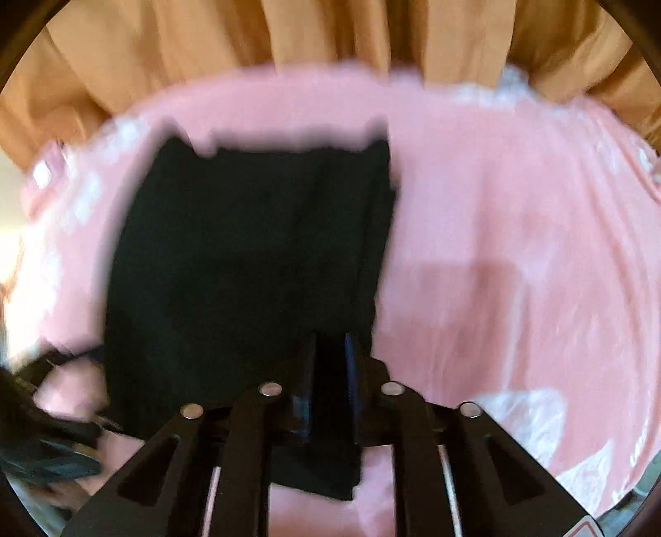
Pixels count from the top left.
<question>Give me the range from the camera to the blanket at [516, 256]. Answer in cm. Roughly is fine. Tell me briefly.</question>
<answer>In this image, the depth of the blanket at [516, 256] is roughly 13cm.</answer>
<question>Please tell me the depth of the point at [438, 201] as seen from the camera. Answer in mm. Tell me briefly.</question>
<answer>The depth of the point at [438, 201] is 156mm.</answer>
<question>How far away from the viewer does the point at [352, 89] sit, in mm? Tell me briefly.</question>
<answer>The depth of the point at [352, 89] is 229mm.</answer>
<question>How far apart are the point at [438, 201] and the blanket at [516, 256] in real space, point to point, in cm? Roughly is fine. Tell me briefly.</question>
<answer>Measured point to point, the point at [438, 201] and the blanket at [516, 256] are 6cm apart.</answer>
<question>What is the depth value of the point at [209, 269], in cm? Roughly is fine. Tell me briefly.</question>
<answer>Looking through the camera, the point at [209, 269] is about 13cm away.</answer>
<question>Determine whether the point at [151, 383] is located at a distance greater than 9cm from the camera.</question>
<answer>Yes.</answer>
